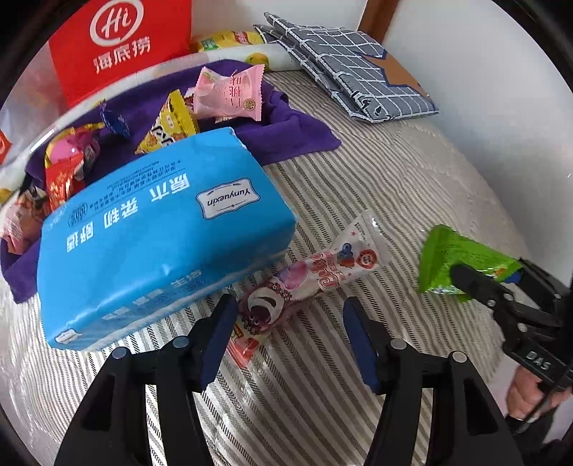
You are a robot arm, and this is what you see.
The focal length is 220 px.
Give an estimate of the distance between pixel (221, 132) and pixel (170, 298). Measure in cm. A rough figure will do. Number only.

10

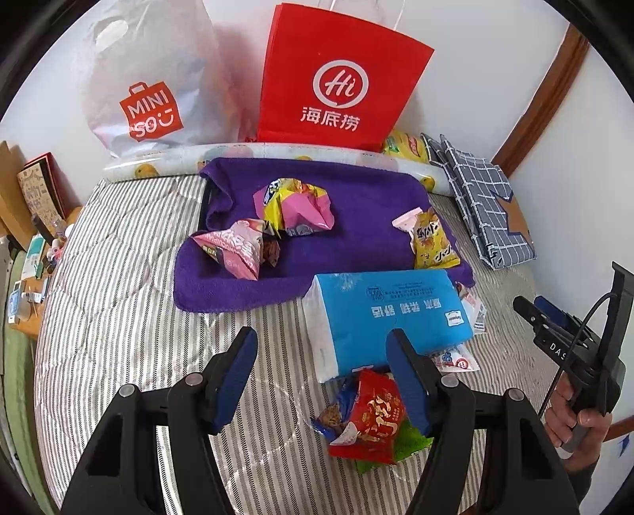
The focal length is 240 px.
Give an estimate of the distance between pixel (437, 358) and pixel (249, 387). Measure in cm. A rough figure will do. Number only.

18

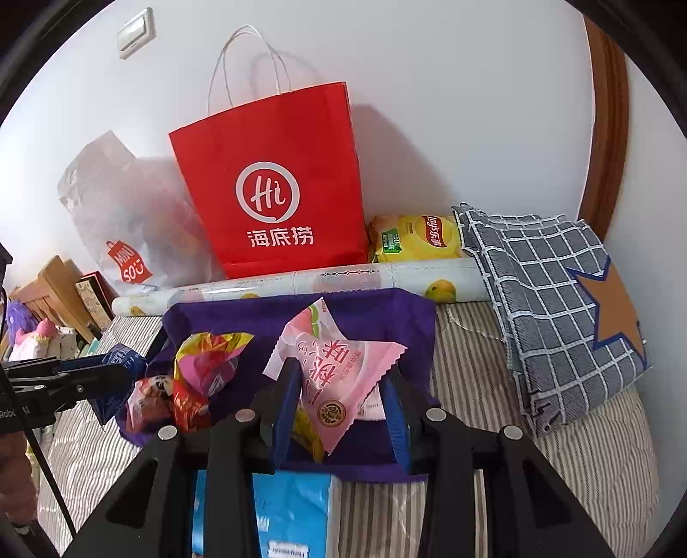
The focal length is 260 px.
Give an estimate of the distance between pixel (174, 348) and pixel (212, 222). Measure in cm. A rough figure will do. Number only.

18

